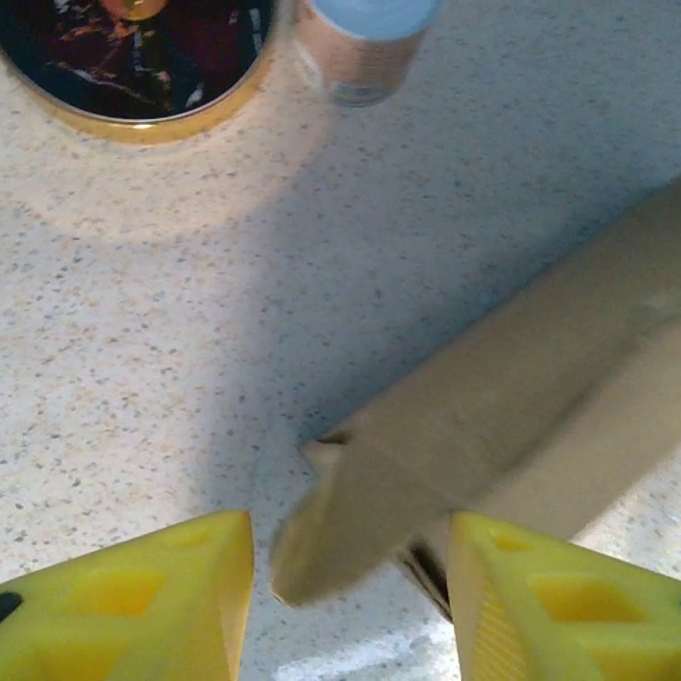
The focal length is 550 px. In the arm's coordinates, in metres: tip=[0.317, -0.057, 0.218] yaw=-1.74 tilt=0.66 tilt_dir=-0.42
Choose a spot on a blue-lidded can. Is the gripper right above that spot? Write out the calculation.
Blue-lidded can: pixel (363, 43)
Spot straight below the gripper: (277, 467)
Offset right in the picture ≈ 0.032 m
Offset up in the picture ≈ 0.205 m
Picture right, in the arm's axes = (cos(yaw), sin(yaw)) = (cos(-1.74), sin(-1.74)) = (-0.168, -0.986)
Picture up, in the arm's axes = (-sin(yaw), cos(yaw)) = (0.986, -0.168)
Move = offset right × picture right + offset up × picture up = 0.032 × (-0.168, -0.986) + 0.205 × (0.986, -0.168) = (0.197, -0.066) m
Goal = tip + move = (0.317, -0.057) + (0.197, -0.066) = (0.514, -0.123) m
Length of the move = √(0.197² + (-0.066)²) = 0.208 m
Lined up (within 0.02 m)? 0.208 ≥ 0.02, so no
